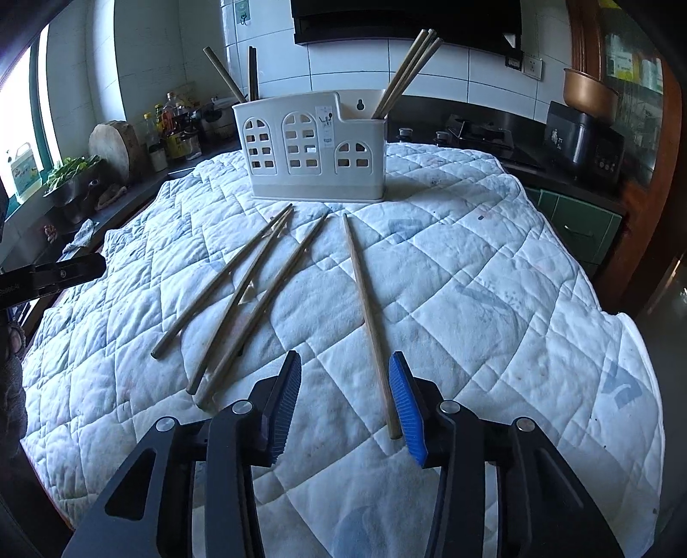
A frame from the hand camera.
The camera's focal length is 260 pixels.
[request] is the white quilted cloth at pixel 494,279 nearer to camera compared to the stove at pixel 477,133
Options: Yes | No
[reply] Yes
